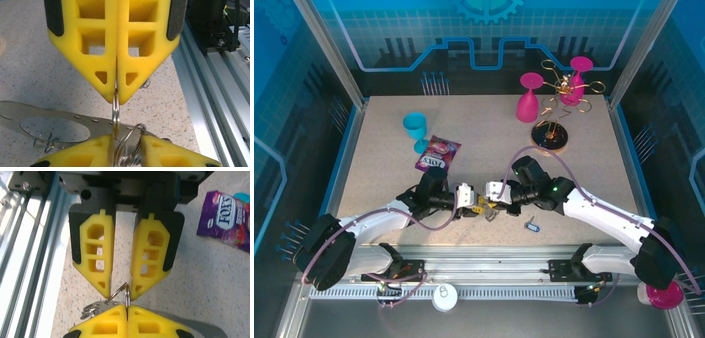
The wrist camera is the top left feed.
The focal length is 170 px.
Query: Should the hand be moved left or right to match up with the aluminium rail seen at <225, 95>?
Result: right
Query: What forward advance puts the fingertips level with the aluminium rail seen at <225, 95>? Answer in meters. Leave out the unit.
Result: 0.154
